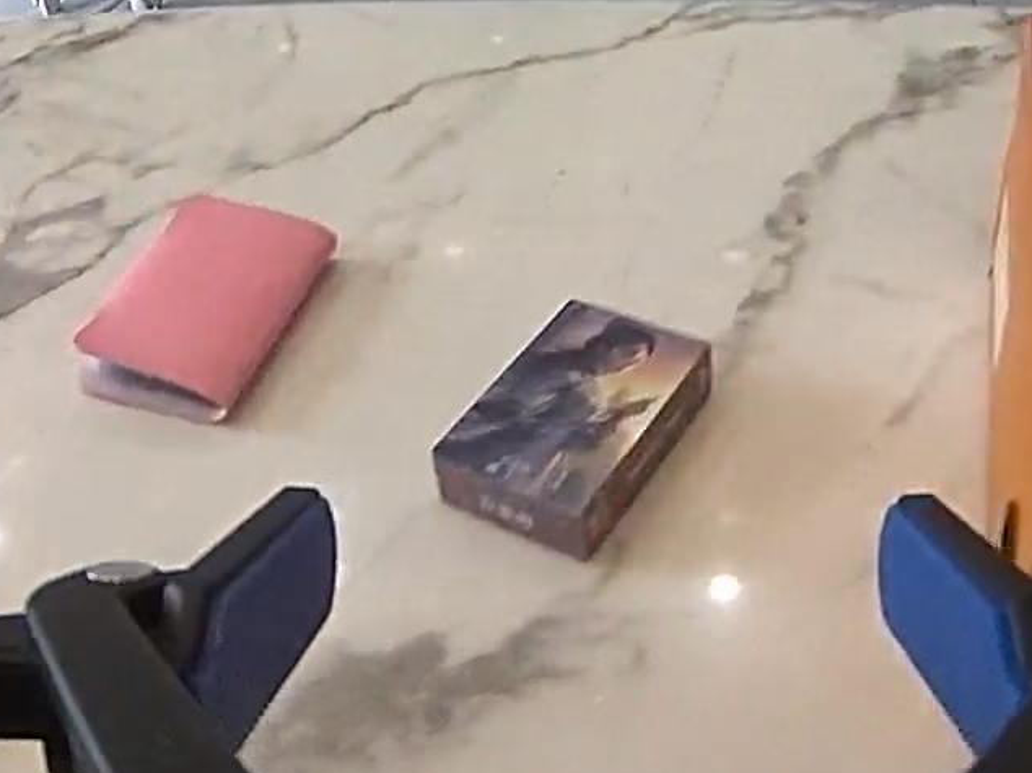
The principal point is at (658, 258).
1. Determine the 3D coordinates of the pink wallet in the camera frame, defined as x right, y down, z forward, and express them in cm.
(-15.5, 3.1, 44.7)
